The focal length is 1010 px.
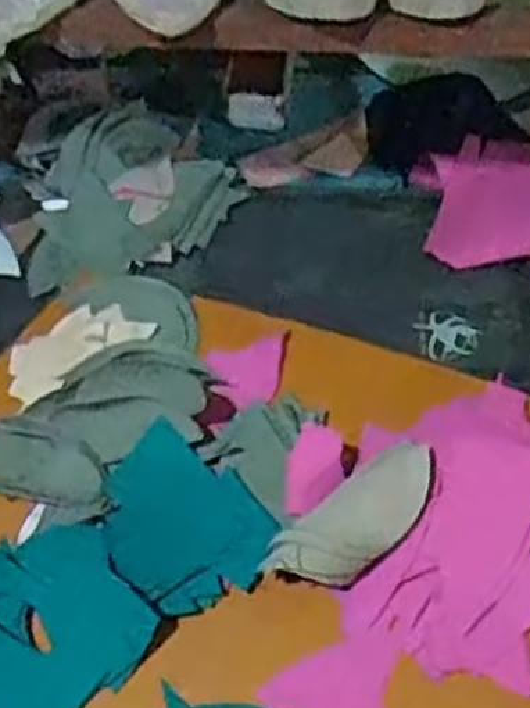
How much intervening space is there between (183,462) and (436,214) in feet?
1.389

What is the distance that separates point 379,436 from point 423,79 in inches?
21.26

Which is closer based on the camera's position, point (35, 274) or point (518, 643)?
point (518, 643)

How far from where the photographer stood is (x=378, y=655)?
0.570m

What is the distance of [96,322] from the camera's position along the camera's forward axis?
2.526ft

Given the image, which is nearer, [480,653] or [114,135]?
[480,653]

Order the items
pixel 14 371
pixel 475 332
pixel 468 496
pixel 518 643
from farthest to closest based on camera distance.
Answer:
pixel 475 332
pixel 14 371
pixel 468 496
pixel 518 643

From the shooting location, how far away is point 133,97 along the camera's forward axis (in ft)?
3.546

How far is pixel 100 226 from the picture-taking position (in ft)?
3.173

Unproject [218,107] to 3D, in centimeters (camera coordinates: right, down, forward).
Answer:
(-4.7, -26.2, 112.1)

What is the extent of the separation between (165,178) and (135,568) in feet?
1.629

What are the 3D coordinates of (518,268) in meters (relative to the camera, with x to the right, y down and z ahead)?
(0.237, -0.079, 0.931)

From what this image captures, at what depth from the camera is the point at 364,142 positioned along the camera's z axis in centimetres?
114.8

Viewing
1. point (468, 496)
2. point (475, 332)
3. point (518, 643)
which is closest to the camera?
point (518, 643)

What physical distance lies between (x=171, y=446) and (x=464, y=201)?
0.439m

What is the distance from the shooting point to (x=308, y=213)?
0.978 m

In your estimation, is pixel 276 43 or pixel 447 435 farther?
pixel 276 43

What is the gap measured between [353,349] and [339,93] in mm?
464

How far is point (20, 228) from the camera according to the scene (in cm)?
98.6

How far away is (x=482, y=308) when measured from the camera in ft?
3.077

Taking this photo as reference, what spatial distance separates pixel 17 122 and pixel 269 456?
24.63 inches

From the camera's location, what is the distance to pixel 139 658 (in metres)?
0.587

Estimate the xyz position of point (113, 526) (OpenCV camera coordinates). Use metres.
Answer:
(-0.092, 0.106, 0.621)
